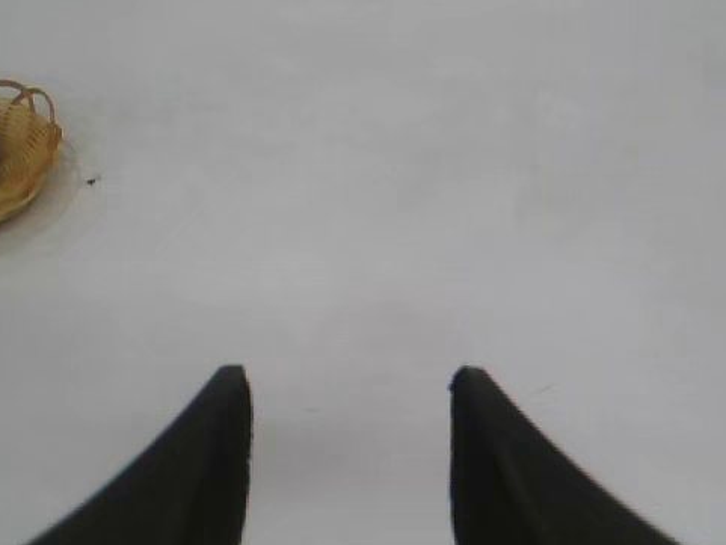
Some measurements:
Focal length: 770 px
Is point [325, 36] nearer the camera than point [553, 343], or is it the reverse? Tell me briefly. Pretty sure it's point [553, 343].
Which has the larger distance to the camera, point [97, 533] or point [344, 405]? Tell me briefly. Point [344, 405] is further away.
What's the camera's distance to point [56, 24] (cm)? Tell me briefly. 51 cm.
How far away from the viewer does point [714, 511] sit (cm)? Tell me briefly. Looks like 33 cm.
